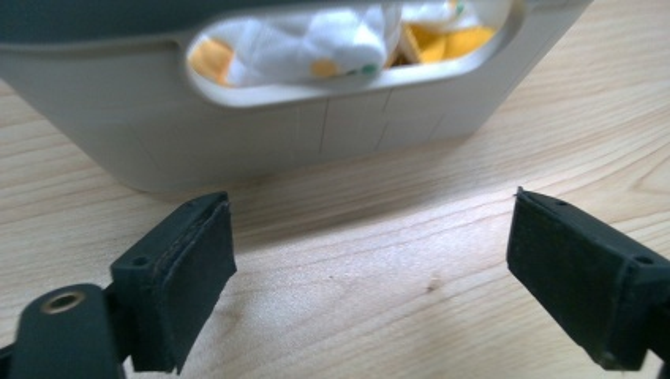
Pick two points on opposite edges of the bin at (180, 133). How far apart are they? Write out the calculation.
Physical size ≈ 15.0 cm
Edge pixels: (21, 95), (506, 95)
Size in pixels = 506 - 21 = 485 px
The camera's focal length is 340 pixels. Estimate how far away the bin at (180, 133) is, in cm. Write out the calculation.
Distance from the camera = focal length * physical size / size in pixels = 340 * 15.0 / 485 = 10.5 cm
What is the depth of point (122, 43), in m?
0.065
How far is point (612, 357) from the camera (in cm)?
6.6
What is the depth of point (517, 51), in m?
0.105
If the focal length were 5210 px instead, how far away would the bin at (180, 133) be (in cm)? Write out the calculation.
Distance from the camera = focal length * physical size / size in pixels = 5210 * 15.0 / 485 = 161.1 cm
